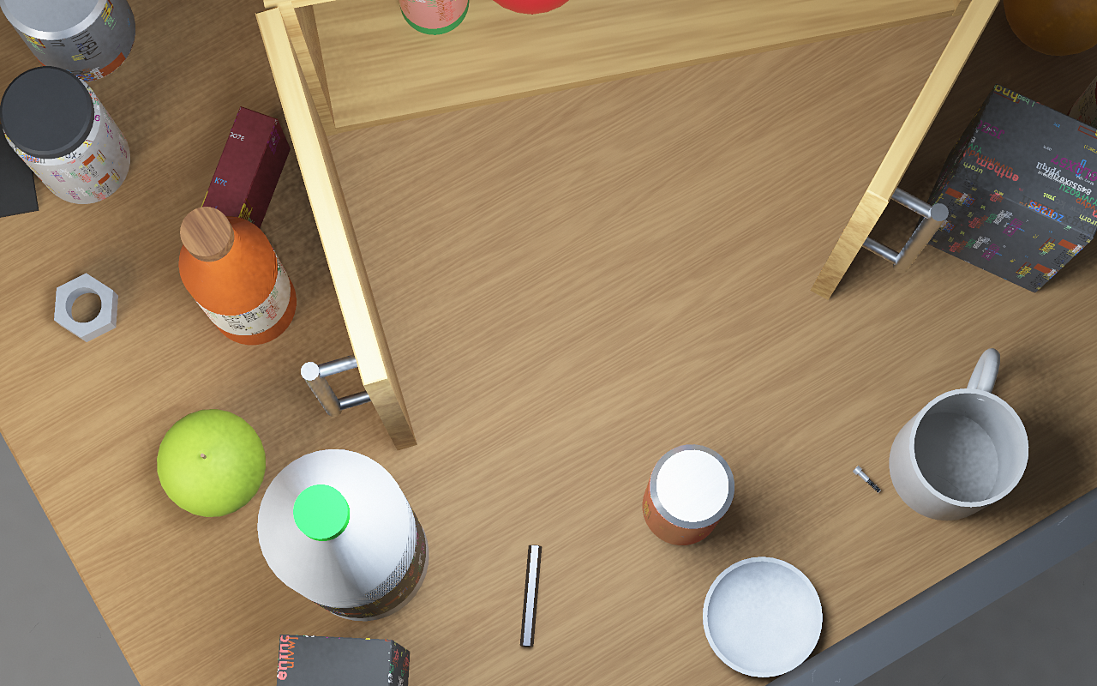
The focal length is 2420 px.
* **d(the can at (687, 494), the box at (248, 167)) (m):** 0.36
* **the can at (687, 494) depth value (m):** 1.50
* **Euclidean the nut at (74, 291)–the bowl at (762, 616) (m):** 0.52
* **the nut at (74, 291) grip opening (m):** 0.05
